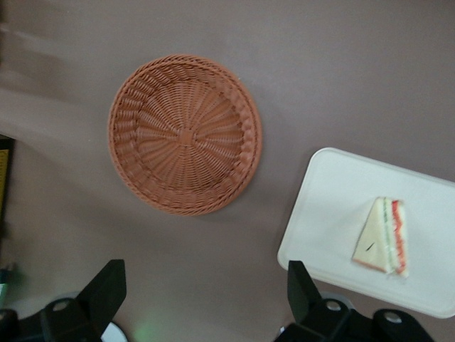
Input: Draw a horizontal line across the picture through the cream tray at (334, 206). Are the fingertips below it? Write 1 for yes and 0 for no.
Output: 1
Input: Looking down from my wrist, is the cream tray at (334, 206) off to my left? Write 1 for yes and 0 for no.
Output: 0
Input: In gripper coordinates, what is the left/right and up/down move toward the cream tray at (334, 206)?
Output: Right 224 millimeters, down 75 millimeters
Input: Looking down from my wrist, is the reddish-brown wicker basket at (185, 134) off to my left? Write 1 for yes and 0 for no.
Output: 1
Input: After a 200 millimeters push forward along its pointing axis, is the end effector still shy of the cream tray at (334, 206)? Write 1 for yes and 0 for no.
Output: 1
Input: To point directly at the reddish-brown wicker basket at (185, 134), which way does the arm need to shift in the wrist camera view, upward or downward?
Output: Up
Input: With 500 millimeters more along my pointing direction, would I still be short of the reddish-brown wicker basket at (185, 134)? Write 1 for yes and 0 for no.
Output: 0
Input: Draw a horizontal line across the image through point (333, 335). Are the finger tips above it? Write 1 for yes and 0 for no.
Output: 1
